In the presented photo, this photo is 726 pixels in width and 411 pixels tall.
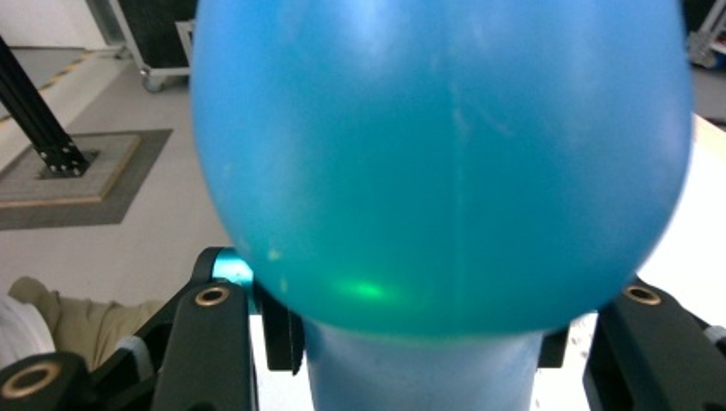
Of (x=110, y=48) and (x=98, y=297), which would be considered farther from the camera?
(x=110, y=48)

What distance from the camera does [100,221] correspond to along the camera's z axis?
51.62 inches

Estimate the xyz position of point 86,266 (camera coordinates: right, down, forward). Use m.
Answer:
(-0.870, 0.194, 1.164)

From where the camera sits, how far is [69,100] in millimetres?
2032

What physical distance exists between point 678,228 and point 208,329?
410 mm

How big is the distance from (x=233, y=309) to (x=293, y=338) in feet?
0.055

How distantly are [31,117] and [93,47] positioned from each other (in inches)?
69.68

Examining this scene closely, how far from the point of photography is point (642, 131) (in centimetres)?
4.7

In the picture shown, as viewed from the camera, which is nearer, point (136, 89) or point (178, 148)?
point (178, 148)

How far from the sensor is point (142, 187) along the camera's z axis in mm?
1456

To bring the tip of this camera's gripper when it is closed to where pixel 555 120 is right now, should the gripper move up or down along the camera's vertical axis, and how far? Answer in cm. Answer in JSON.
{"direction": "up", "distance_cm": 1.6}

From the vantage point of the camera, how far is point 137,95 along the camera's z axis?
6.748ft

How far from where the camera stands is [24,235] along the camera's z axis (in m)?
1.264

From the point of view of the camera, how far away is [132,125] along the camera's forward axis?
71.41 inches

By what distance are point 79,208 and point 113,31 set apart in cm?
198.7

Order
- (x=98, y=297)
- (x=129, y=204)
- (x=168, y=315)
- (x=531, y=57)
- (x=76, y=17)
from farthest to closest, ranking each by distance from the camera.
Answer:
(x=76, y=17) > (x=129, y=204) > (x=98, y=297) > (x=168, y=315) > (x=531, y=57)

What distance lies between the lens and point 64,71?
7.642 ft

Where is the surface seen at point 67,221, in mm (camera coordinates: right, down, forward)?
(-1047, 60, 1311)

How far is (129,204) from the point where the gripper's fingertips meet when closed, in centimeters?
154.5

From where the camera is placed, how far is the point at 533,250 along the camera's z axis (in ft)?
0.155

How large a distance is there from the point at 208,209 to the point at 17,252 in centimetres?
59.7

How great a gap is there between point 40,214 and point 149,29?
1.064m

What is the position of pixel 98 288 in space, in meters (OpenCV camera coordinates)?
(-0.788, 0.250, 1.102)

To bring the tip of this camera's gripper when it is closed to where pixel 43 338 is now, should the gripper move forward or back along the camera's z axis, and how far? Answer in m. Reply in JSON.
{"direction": "forward", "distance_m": 0.227}

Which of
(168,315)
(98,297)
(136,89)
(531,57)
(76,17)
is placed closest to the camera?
(531,57)

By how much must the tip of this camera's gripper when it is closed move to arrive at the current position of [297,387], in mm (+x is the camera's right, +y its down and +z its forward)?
(-50, 110, 123)

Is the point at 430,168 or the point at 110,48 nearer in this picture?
the point at 430,168
